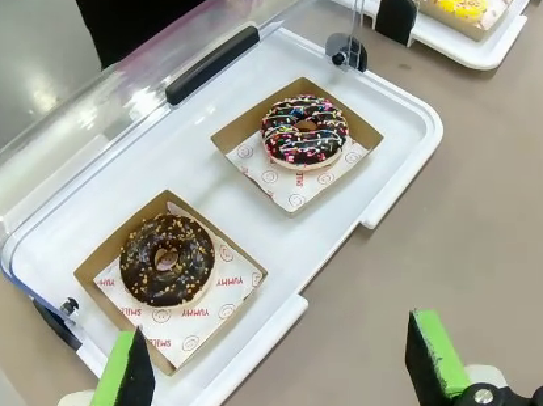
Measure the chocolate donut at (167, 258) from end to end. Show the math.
Actual size ≈ 9.2 cm
Opposite edges: (149, 304), (184, 216)
Apparent size = sqrt((184 - 149)^2 + (304 - 216)^2) = 95 px
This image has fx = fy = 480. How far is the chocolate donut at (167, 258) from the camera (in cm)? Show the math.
Depth = focal length * actual size / apparent size = 480 * 9.2 / 95 = 46.5 cm
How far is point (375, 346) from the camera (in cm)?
42.1
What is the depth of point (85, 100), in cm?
36.4
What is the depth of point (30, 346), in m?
0.431
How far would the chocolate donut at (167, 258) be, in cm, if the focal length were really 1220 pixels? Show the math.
Depth = focal length * actual size / apparent size = 1220 * 9.2 / 95 = 118.1 cm
